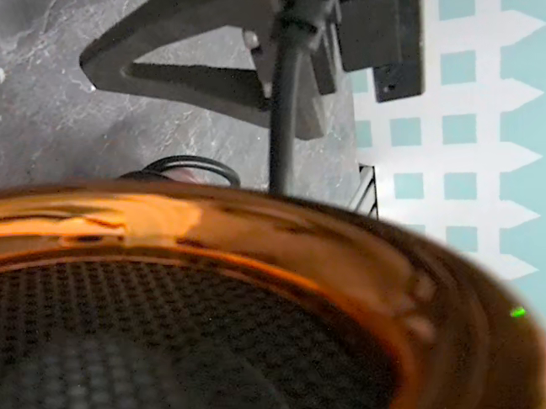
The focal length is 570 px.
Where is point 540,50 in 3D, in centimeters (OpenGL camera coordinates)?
(23.2, 13.3, -63.0)

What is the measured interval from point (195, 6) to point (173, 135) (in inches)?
5.67

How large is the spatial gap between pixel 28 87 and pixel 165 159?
0.327 ft

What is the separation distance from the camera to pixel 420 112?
0.68 meters

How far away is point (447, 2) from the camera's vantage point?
0.63 m

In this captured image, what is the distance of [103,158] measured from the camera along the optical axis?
239mm

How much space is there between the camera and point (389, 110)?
2.264 feet

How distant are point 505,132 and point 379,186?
0.13 m

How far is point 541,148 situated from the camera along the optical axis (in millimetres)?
664

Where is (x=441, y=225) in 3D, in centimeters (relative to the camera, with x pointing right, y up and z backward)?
(17.6, -2.3, -72.6)

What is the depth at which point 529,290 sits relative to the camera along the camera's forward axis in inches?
28.52

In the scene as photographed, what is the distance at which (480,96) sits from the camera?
2.169 ft

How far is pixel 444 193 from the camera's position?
712mm

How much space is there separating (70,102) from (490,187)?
1.834 feet

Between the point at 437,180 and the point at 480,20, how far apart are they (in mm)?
160

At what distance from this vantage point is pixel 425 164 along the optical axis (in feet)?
2.31

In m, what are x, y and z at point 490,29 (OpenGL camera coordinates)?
(0.192, 0.155, -0.633)
